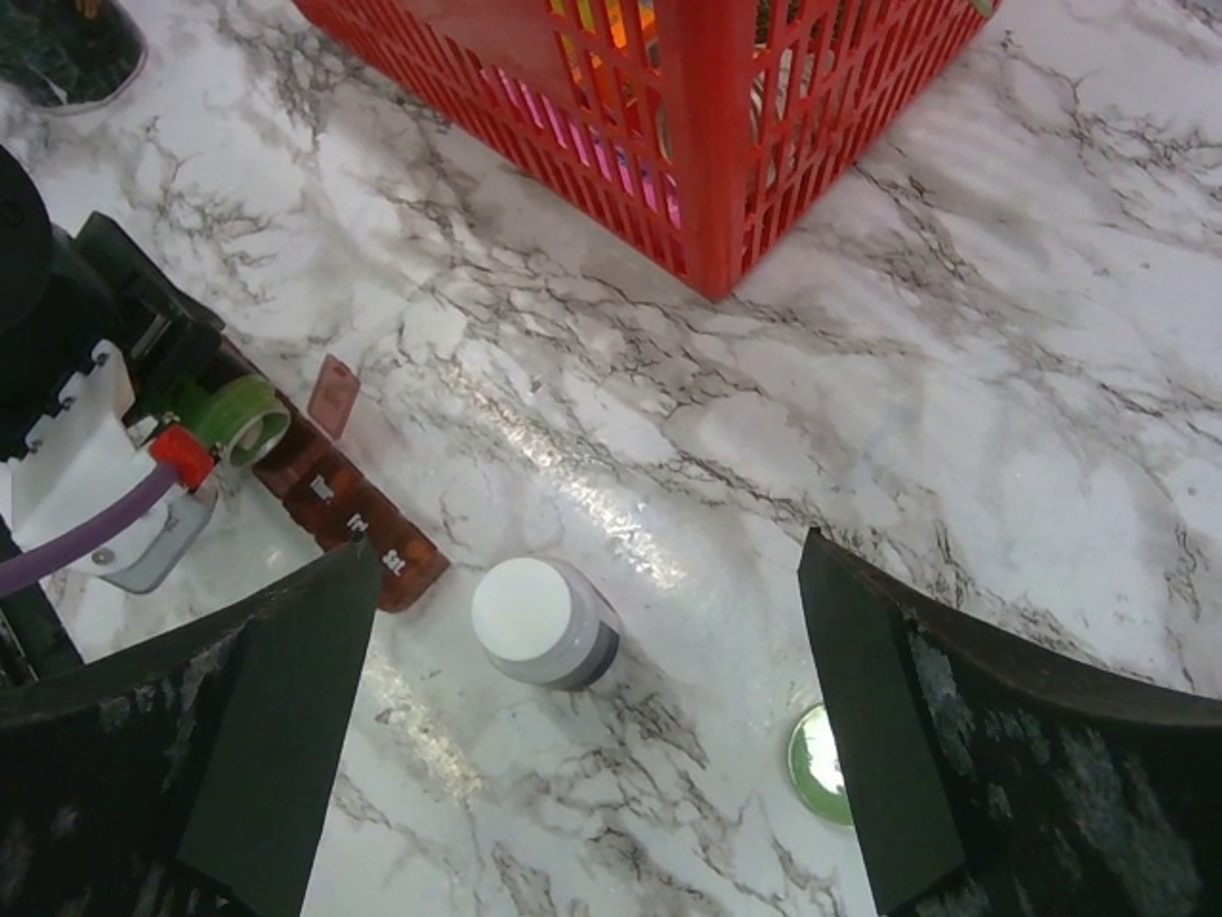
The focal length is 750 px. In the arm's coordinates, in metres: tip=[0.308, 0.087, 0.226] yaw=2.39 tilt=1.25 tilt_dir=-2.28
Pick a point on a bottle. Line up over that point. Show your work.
Bottle: pixel (545, 625)
Where the gripper would land: (665, 675)
Error right in the image ≈ -0.037 m
Error up in the image ≈ 0.010 m
Image right, in the arm's axes = (cos(yaw), sin(yaw)) = (cos(2.39), sin(2.39)) = (-0.731, 0.683)
Image up, in the arm's axes = (-sin(yaw), cos(yaw)) = (-0.683, -0.731)
Move = error right × image right + error up × image up = -0.037 × (-0.731, 0.683) + 0.010 × (-0.683, -0.731) = (0.020, -0.033) m
New position = tip + move = (0.308, 0.087) + (0.020, -0.033) = (0.328, 0.054) m
Length of the move = √(0.020² + (-0.033)²) = 0.039 m
Lined up before the move (within 0.02 m)? 0.039 ≥ 0.02, so no
